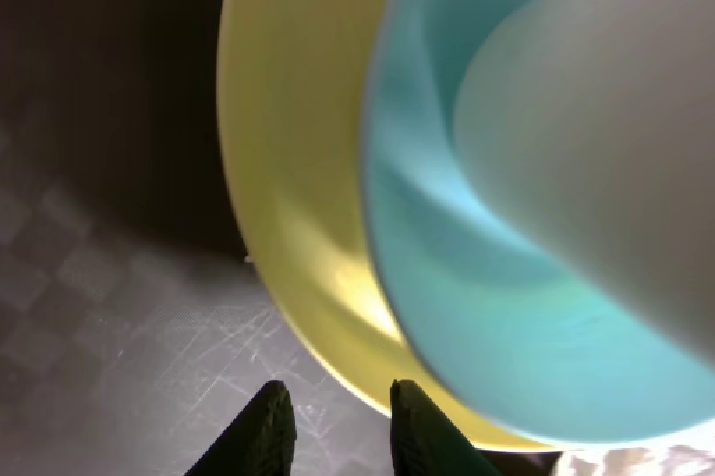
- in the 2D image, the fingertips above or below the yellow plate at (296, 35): Below.
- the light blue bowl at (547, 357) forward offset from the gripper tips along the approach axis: 1.3cm.
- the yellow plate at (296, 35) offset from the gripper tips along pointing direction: 3.2cm.
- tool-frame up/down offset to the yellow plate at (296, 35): 7.0cm up.
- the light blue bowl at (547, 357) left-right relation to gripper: Right.
